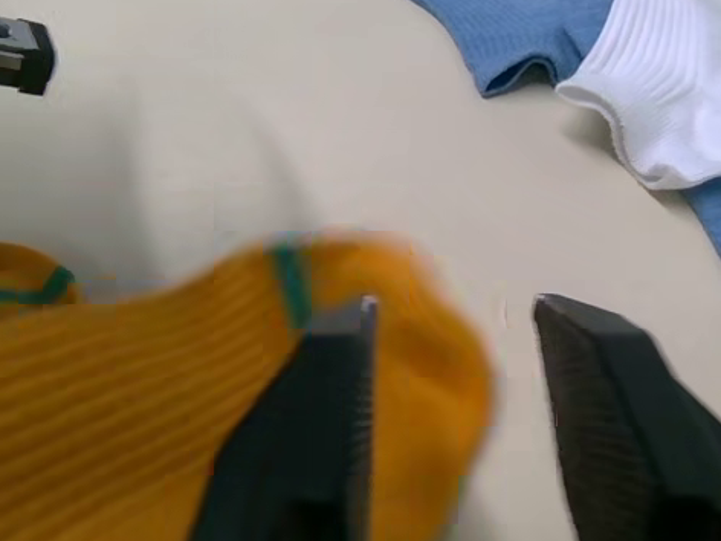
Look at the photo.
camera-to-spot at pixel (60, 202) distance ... 221 mm
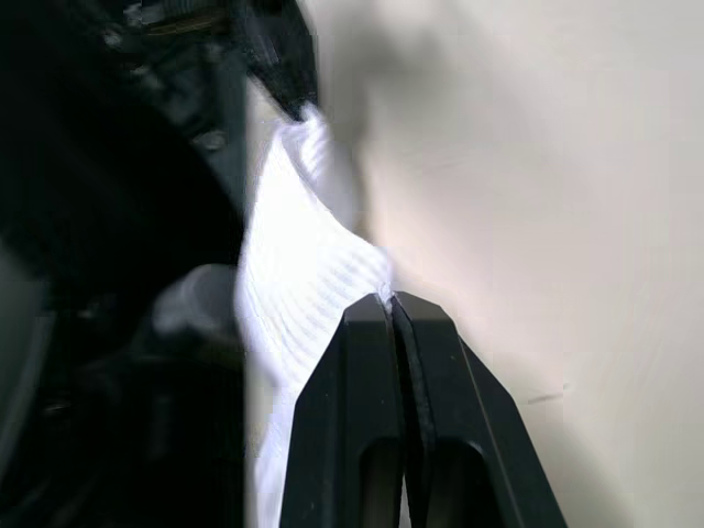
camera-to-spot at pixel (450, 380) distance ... 63 mm
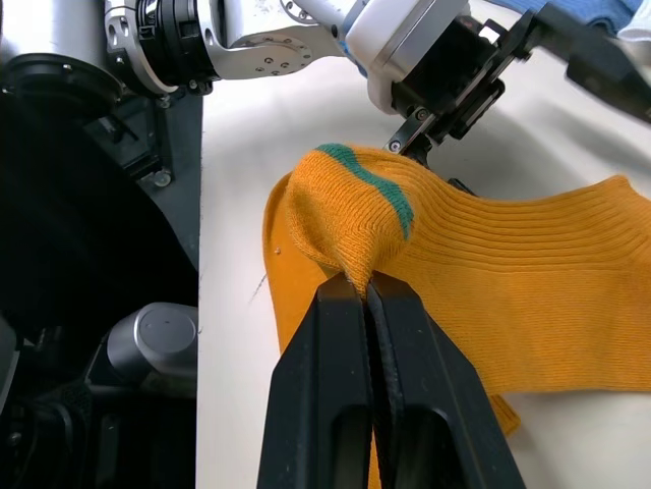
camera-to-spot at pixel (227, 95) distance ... 400 mm
